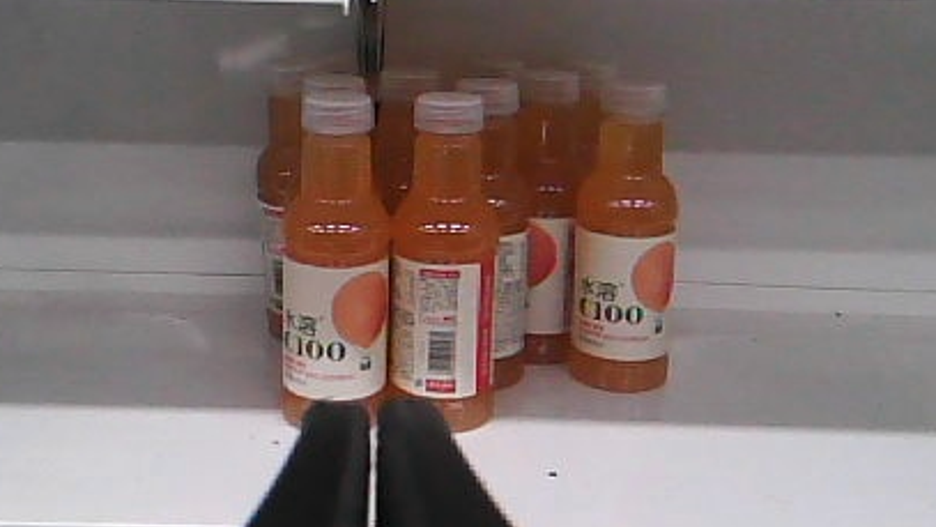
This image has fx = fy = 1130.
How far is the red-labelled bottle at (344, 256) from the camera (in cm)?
64.9
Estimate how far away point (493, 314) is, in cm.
66.6
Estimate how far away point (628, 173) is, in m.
0.705
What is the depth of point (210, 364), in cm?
76.2
